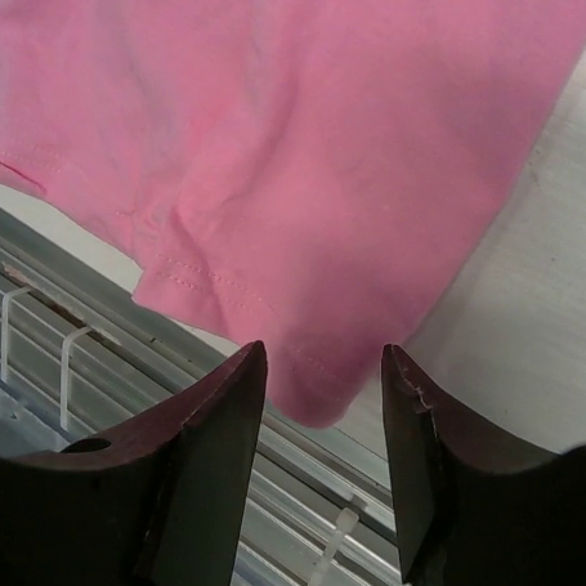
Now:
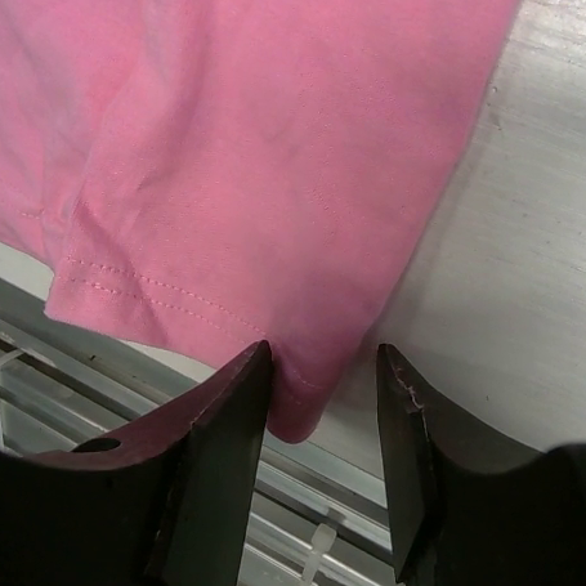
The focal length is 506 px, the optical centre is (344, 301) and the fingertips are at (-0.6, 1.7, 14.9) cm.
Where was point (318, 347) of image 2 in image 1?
[352, 348]
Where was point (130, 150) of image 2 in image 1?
[221, 170]
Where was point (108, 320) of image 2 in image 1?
[184, 309]
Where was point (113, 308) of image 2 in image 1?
[189, 300]
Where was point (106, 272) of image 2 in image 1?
[187, 270]
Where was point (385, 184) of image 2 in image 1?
[436, 222]
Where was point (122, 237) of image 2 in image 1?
[203, 242]
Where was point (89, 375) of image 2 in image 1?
[149, 355]
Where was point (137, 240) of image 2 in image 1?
[214, 245]
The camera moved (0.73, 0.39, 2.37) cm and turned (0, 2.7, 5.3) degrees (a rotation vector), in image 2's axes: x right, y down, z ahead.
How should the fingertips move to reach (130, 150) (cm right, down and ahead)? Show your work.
Match in image 1: (221, 170)
Lens distortion: small
Without the rotation = (221, 170) rotated by (0, -2.7, -5.3) degrees = (184, 181)
Shift in x = 184 - 130 = 54 px
Pixels from centre = 184 - 344 = -160 px
Depth = (focal length × move right - pixels from centre × move ahead) / shift = (506 × 0.73 - (-160) × 2.37) / 54 = (369.38 - (-379.2)) / 54 = 748.58 / 54 = 13.9 cm
Right of the camera = (x - centre x) × depth / focal length = (130 - 344) × 13.9 / 506 = -5.9 cm
Down from the camera = (y - centre y) × depth / focal length = (150 - 301) × 13.9 / 506 = -4.1 cm
From the fingertips = (right, down, depth) - fingertips = (-5.9, -4.1, 13.9) - (-0.6, 1.7, 14.9) = (-5.3, -5.8, -1.0) cm
Between the fingers? no
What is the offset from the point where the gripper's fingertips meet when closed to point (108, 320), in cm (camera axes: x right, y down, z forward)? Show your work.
Match in image 1: (184, 309)
Lens distortion: small
Without the rotation = (184, 309) rotated by (0, -2.7, -5.3) degrees = (159, 325)
Shift in x = 159 - 108 = 51 px
Pixels from centre = 159 - 344 = -185 px
Depth = (focal length × move right - pixels from centre × move ahead) / shift = (506 × 0.73 - (-185) × 2.37) / 51 = (369.38 - (-438.45)) / 51 = 807.83 / 51 = 15.8 cm
Right of the camera = (x - centre x) × depth / focal length = (108 - 344) × 15.8 / 506 = -7.4 cm
Down from the camera = (y - centre y) × depth / focal length = (320 - 301) × 15.8 / 506 = 0.6 cm
From the fingertips = (right, down, depth) - fingertips = (-7.4, 0.6, 15.8) - (-0.6, 1.7, 14.9) = (-6.8, -1.1, 0.9) cm
Between the fingers? no
